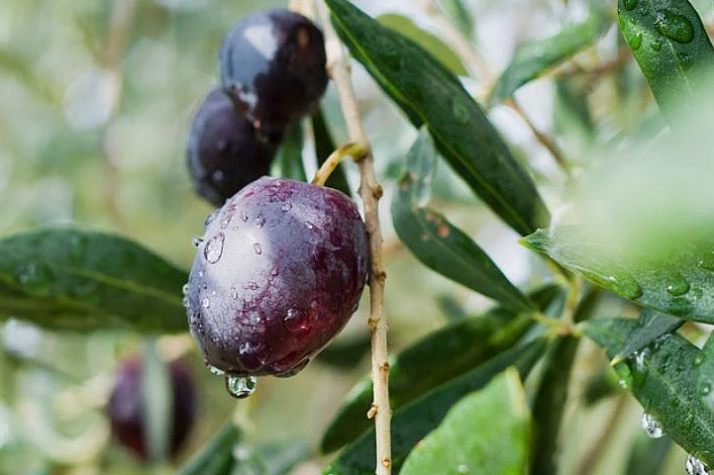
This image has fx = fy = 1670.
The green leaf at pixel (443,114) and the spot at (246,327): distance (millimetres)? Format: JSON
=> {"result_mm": 45}
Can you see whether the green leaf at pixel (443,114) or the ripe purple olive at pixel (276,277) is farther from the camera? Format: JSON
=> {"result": "green leaf"}
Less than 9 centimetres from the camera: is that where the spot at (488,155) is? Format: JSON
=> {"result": false}
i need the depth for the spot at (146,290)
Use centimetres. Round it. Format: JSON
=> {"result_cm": 23}
